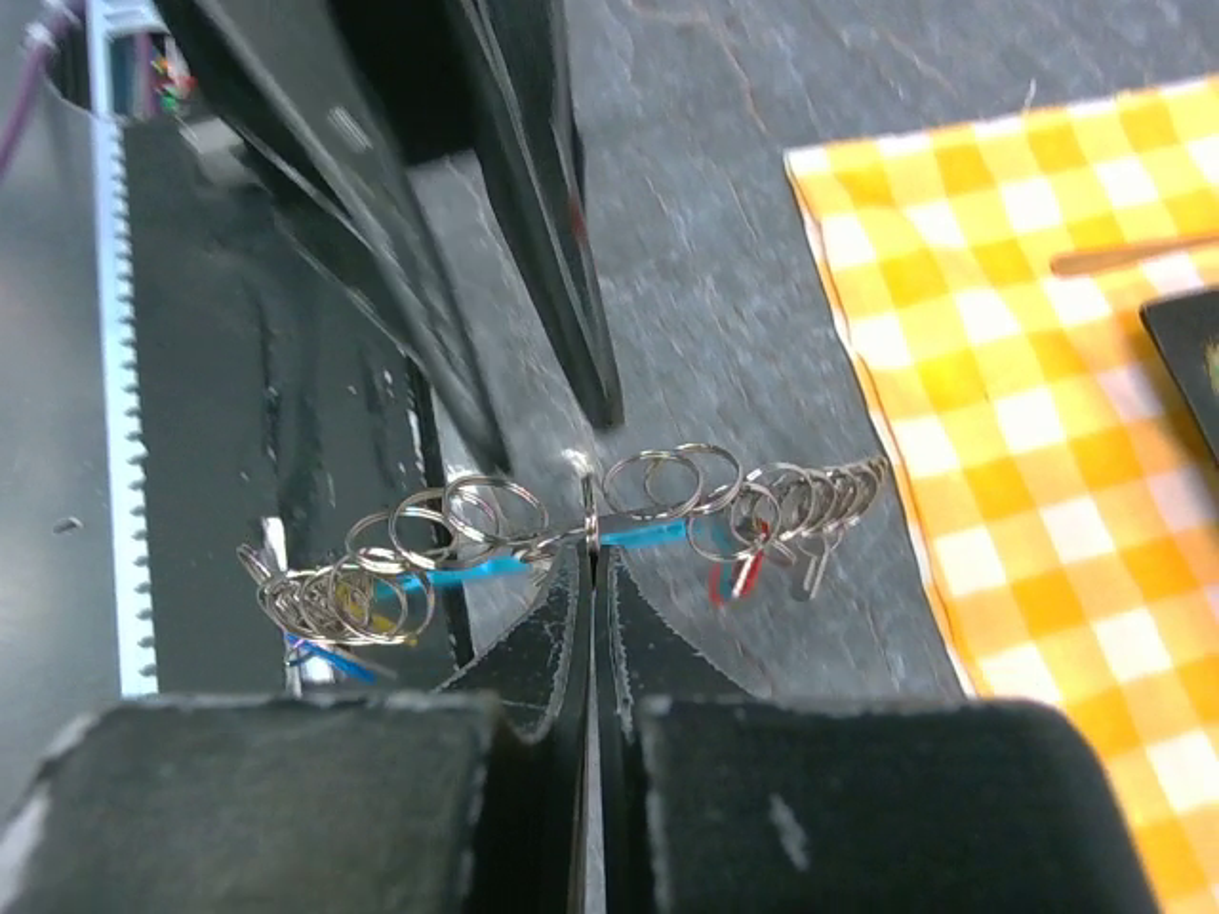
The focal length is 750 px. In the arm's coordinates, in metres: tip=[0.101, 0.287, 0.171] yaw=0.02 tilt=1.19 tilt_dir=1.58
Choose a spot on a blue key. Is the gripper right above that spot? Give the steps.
Blue key: at (351, 669)
Where the gripper would land: (585, 634)
Offset right in the image ≈ -0.090 m
Offset up in the image ≈ -0.013 m
Image right, in the arm's axes = (cos(yaw), sin(yaw)) = (cos(0.02), sin(0.02)) = (1.000, 0.020)
Image up, in the arm's axes = (-sin(yaw), cos(yaw)) = (-0.020, 1.000)
Move = offset right × image right + offset up × image up = -0.090 × (1.000, 0.020) + (-0.013) × (-0.020, 1.000) = (-0.090, -0.015) m
Target = tip + move = (0.101, 0.287) + (-0.090, -0.015) = (0.011, 0.272) m
Length of the move = √((-0.090)² + (-0.015)²) = 0.091 m
Lined up (within 0.02 m)? 0.091 ≥ 0.02, so no
